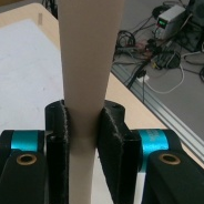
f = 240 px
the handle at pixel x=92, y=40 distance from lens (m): 0.07
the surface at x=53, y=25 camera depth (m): 0.69
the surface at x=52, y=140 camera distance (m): 0.07
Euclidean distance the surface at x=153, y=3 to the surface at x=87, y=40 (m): 2.18
